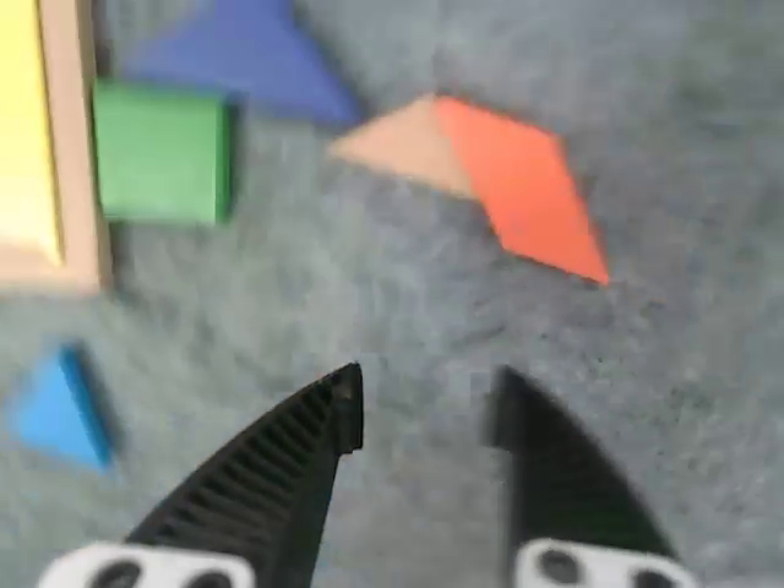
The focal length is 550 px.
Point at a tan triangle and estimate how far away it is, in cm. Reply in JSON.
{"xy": [403, 146], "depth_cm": 16.0}
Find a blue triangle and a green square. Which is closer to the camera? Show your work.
Blue triangle: at (60, 408), depth ~ 17.9 cm
Green square: at (161, 152), depth ~ 15.7 cm
Compare the depths: 15.7 < 17.9
Closer to the camera: green square
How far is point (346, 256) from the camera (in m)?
0.175
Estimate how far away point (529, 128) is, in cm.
15.9
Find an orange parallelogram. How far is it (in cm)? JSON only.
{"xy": [526, 186], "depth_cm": 16.4}
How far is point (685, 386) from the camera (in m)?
0.192
